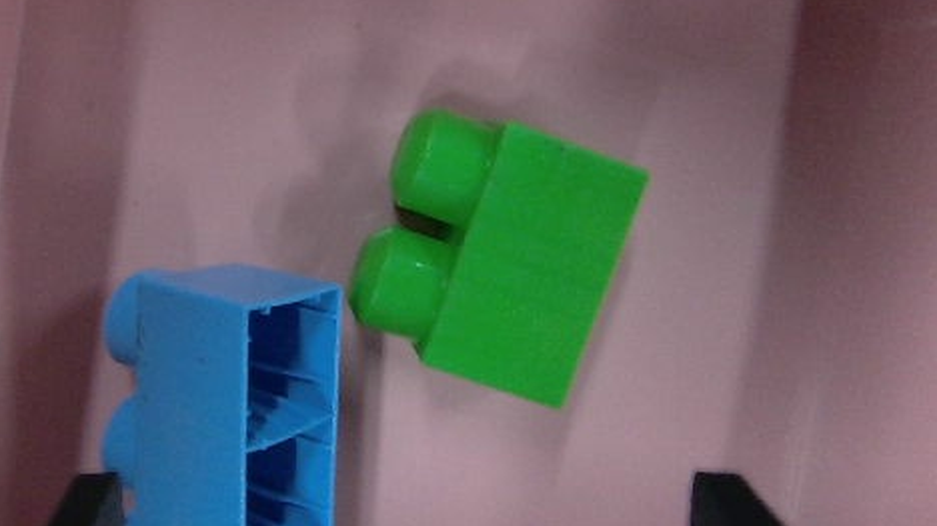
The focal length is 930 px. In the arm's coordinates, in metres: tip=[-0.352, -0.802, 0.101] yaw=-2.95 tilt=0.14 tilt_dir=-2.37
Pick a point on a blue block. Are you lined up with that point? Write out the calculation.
Blue block: pixel (223, 439)
Spot straight below the gripper: (347, 343)
Error right in the image: about -0.034 m
Error up in the image: about -0.005 m
Image right, in the arm's axes = (cos(yaw), sin(yaw)) = (cos(-2.95), sin(-2.95)) = (-0.982, -0.190)
Image up, in the arm's axes = (-sin(yaw), cos(yaw)) = (0.190, -0.982)
Move = error right * image right + error up * image up = -0.034 * (-0.982, -0.190) + (-0.005) * (0.190, -0.982) = (0.032, 0.011) m
Target = tip + move = (-0.352, -0.802) + (0.032, 0.011) = (-0.320, -0.791) m
Length of the move = sqrt(0.032^2 + 0.011^2) = 0.034 m
Lined up (within 0.02 m)? 0.034 >= 0.02, so no
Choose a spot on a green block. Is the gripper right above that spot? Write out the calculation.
Green block: pixel (493, 295)
Spot straight below the gripper: (347, 343)
Error right in the image: about 0.033 m
Error up in the image: about 0.018 m
Image right, in the arm's axes = (cos(yaw), sin(yaw)) = (cos(-2.95), sin(-2.95)) = (-0.982, -0.190)
Image up, in the arm's axes = (-sin(yaw), cos(yaw)) = (0.190, -0.982)
Move = error right * image right + error up * image up = 0.033 * (-0.982, -0.190) + 0.018 * (0.190, -0.982) = (-0.029, -0.024) m
Target = tip + move = (-0.352, -0.802) + (-0.029, -0.024) = (-0.381, -0.826) m
Length of the move = sqrt((-0.029)^2 + (-0.024)^2) = 0.038 m
Lined up (within 0.02 m)? 0.038 >= 0.02, so no
